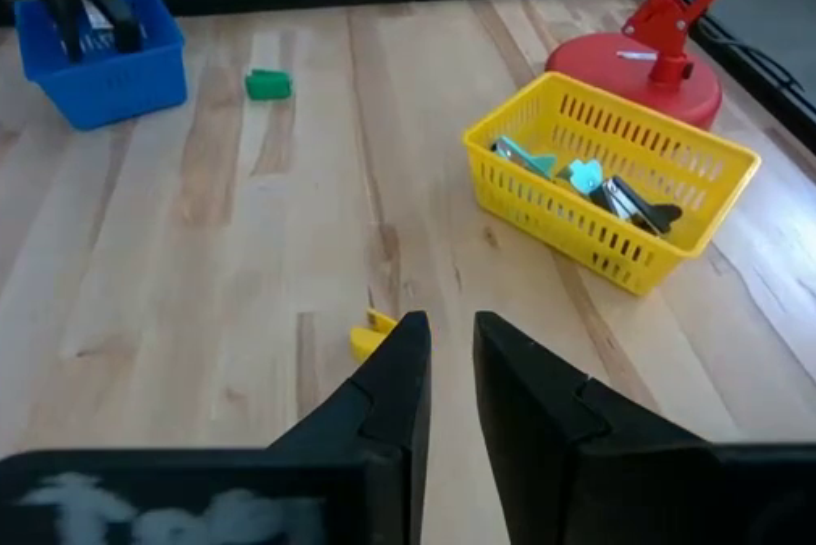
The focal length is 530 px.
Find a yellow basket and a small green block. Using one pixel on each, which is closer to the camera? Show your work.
Yellow basket: pixel (690, 170), depth ≈ 34.6 cm
Small green block: pixel (270, 83), depth ≈ 44.6 cm
Comparison: 34.6 < 44.6
Closer to the camera: yellow basket
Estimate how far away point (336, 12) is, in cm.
57.1
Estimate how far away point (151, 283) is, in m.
0.322
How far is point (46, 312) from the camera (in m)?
0.306
